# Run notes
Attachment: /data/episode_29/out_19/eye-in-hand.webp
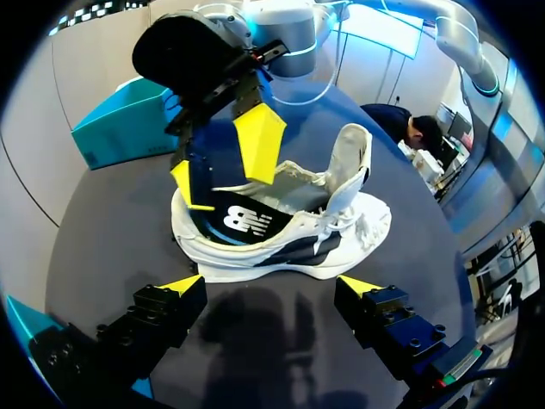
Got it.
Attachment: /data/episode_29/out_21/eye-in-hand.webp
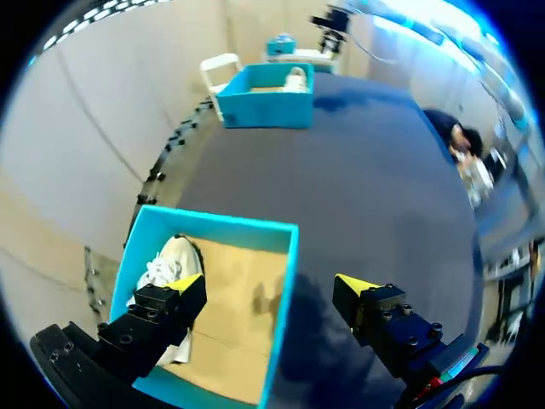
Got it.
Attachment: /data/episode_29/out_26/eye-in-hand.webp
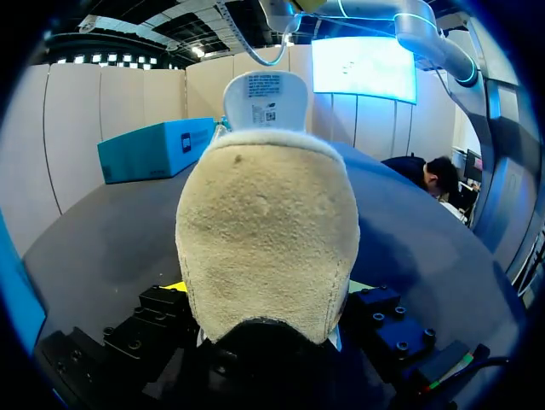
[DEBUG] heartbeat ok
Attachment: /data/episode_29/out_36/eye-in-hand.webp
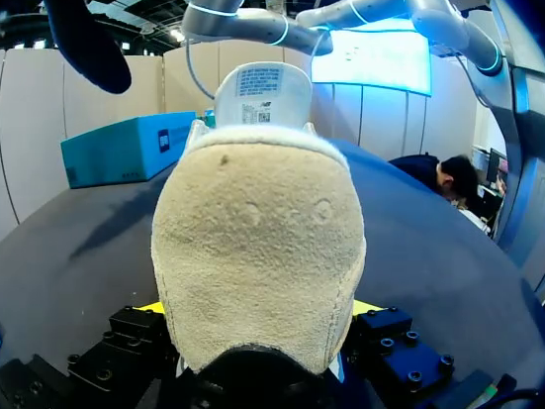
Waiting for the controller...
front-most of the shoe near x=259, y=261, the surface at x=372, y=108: the shoe near x=259, y=261
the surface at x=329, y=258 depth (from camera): 5.8 centimeters
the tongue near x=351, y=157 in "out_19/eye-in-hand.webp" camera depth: 14.7 centimeters
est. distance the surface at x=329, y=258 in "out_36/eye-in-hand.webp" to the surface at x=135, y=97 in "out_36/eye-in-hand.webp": 283.5 centimeters
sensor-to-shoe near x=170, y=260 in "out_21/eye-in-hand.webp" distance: 29.4 centimeters
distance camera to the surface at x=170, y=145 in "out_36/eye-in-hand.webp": 49.0 centimeters
